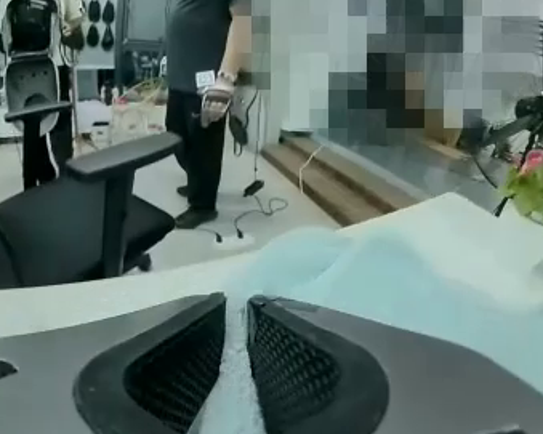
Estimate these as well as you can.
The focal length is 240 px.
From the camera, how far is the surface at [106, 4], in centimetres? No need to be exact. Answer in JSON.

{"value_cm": 159}

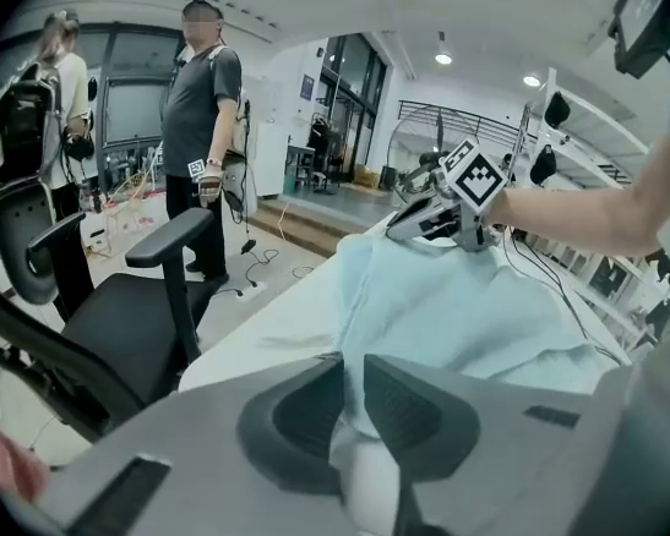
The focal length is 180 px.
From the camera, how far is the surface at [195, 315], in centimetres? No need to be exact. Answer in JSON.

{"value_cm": 50}

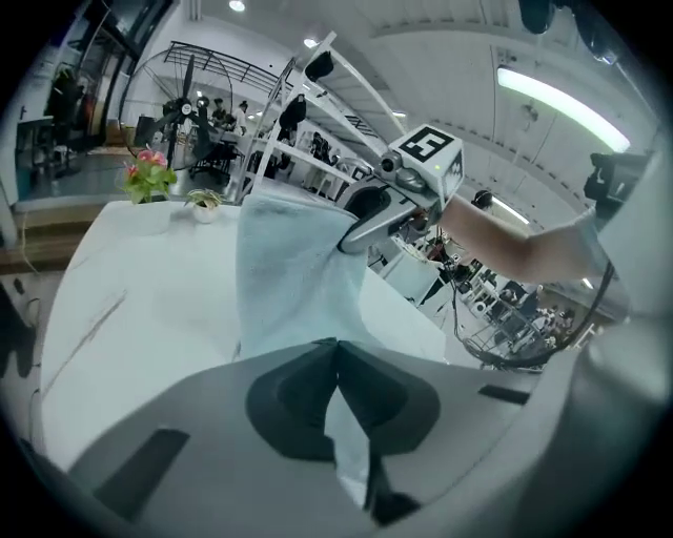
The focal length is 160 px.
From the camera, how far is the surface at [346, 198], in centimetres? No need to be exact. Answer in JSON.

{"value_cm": 21}

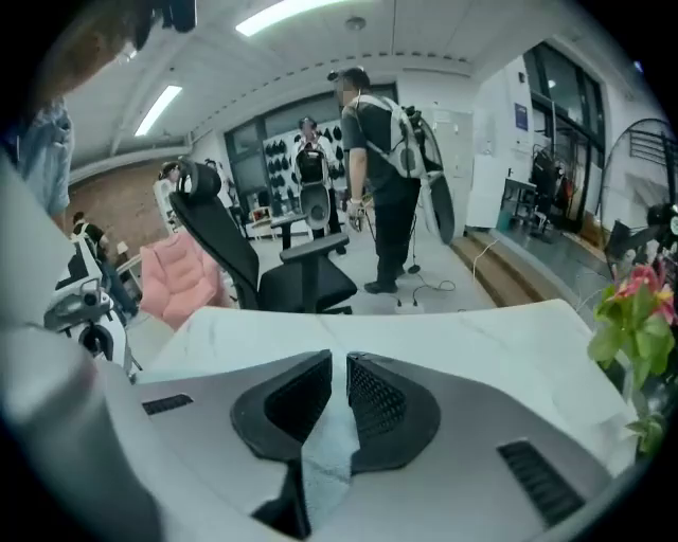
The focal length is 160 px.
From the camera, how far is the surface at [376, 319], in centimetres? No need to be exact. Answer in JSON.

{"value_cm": 20}

